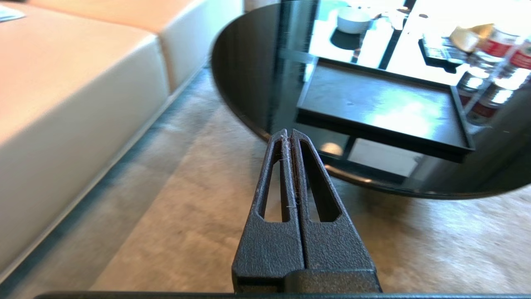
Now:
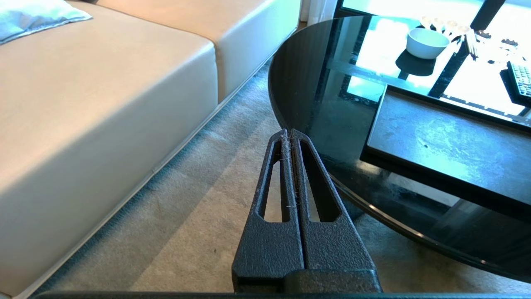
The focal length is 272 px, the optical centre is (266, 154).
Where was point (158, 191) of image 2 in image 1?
[117, 185]
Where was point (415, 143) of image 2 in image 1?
[341, 103]
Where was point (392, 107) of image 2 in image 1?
[322, 75]
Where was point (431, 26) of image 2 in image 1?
[358, 7]
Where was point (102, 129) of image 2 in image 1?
[47, 120]
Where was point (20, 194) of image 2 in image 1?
out of view
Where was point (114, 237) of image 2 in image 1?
[76, 234]
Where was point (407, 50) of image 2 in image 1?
[338, 27]
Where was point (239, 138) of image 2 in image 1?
[196, 127]
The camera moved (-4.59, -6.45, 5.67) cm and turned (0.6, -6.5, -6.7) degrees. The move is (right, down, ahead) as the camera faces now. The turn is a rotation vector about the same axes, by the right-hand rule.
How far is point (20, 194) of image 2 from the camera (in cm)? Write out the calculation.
Same point in image 1: out of view, so can't triangulate
Estimated depth ≈ 47.1 cm
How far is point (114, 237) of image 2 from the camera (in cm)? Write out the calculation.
Same point in image 1: (76, 234)
Lens distortion: small
With the camera's turn undone = (76, 234) rotated by (-0.6, 6.5, 6.7) degrees = (111, 212)
Disparity in y = 212 − 237 = -25 px
Pixels from centre = 212 − 154 = 58 px
Depth = (focal length × move down − pixels from centre × move ahead) / disparity = (272 × (-6.45) − 58 × 5.67) / (-25) = (-1754.4 − 328.86) / (-25) = -2083.26 / (-25) = 83.3 cm
